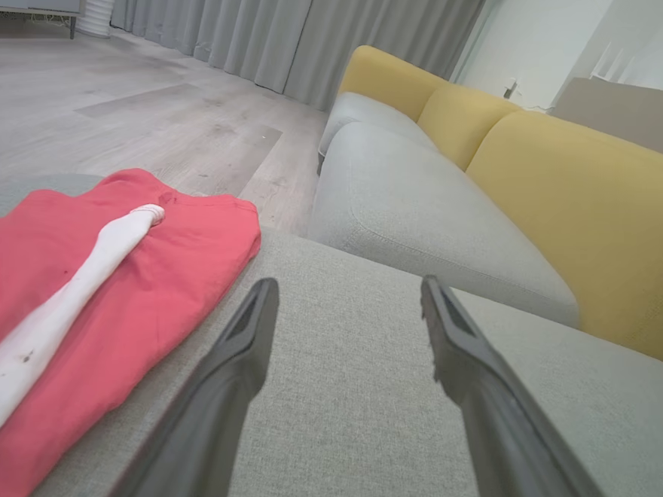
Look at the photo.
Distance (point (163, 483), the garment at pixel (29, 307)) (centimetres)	20.0
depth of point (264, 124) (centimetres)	238.0
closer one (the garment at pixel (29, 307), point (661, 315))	garment at pixel (29, 307)
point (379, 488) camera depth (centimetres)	21.2
